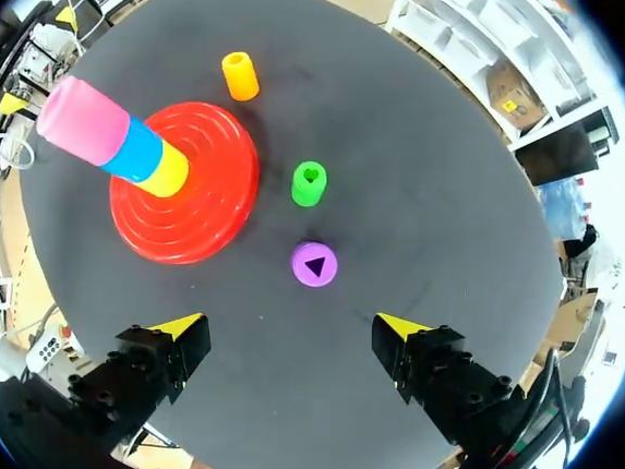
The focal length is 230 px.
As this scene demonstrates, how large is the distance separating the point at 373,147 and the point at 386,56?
15.7 centimetres

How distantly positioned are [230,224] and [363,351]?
0.18 metres

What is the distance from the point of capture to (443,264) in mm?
225

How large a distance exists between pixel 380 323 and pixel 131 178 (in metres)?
0.19

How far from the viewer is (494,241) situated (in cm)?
23.4

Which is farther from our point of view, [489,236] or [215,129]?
[489,236]

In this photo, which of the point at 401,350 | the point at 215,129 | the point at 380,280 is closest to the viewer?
the point at 401,350

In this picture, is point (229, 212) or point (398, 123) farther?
point (398, 123)

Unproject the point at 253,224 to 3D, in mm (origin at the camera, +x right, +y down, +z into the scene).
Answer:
(-55, -10, 211)

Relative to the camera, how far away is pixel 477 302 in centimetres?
22.8

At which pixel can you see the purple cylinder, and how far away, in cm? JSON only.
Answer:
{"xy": [314, 265], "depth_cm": 16.1}

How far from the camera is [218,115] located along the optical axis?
0.620 ft

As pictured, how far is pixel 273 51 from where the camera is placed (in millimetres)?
220

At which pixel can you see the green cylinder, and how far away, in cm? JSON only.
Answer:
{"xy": [310, 182], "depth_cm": 17.5}

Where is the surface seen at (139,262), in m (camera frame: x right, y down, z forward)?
(-0.187, 0.030, 0.198)

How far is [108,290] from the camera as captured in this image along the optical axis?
0.19 meters

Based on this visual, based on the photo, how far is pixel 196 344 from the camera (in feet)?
0.29

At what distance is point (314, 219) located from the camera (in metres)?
0.22

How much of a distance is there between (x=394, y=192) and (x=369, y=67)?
0.17 meters
